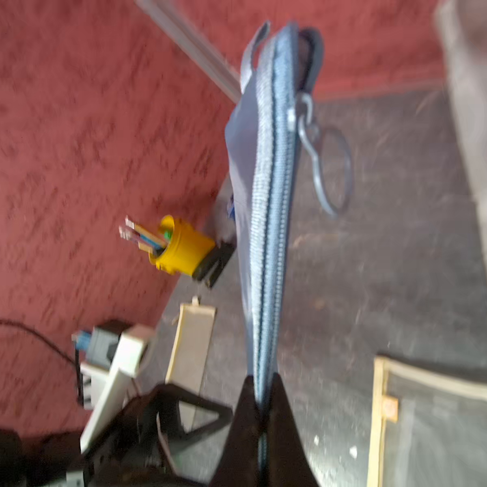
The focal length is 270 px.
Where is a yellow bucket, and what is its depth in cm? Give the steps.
Pixel: (191, 246)
Opposite edges: (163, 270), (192, 227)
Size in the image = √((192 - 163)² + (270 - 227)²) = 52 px
Physical size ≈ 10.3 cm
Distance from the camera = focal length · physical size / size in the image = 270 · 10.3 / 52 = 53.5 cm
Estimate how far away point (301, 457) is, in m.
0.064
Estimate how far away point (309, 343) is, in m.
0.398
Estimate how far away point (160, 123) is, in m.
0.643
